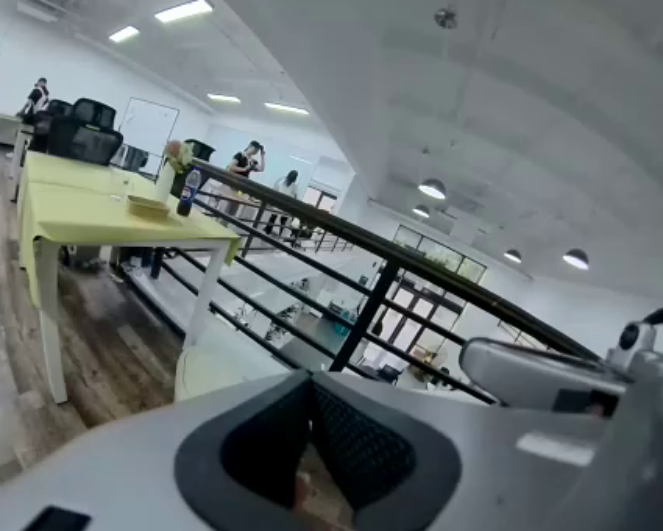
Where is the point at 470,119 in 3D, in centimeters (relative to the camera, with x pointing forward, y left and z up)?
(312.3, -224.7, 225.5)

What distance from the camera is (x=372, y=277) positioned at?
744.3cm

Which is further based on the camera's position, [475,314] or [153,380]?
[475,314]

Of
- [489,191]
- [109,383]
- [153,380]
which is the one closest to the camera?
[109,383]

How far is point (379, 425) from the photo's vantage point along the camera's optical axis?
0.066 m

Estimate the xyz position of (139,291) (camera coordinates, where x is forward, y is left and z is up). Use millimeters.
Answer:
(1293, 1297, -190)

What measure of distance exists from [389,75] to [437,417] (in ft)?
13.269

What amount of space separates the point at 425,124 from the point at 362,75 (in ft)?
5.678

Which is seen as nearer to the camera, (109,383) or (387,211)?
(109,383)

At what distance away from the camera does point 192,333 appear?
43.51 inches

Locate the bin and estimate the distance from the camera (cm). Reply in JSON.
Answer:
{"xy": [223, 363], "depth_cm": 75.3}

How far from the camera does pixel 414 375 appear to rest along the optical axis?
230.24 inches

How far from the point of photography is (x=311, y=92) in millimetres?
2267

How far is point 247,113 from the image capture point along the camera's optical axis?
5361mm

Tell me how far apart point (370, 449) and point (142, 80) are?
688.2 cm

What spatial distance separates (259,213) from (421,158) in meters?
3.950

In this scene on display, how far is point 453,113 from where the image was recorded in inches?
124.30

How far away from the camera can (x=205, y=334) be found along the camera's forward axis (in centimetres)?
123.5
